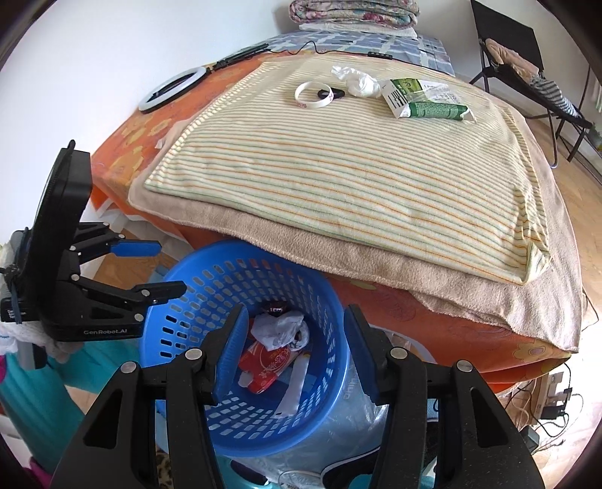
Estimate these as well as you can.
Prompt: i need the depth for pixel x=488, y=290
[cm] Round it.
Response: Pixel x=488, y=290 sits about 15 cm away.

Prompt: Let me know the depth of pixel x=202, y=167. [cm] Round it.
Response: The depth is 27 cm.

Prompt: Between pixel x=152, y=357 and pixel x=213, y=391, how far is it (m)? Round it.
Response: It's about 0.25 m.

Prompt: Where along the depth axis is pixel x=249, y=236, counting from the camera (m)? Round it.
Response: I'd estimate 0.21 m.

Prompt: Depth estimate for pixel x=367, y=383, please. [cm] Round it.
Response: It's about 7 cm away.

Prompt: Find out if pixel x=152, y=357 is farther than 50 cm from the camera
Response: No

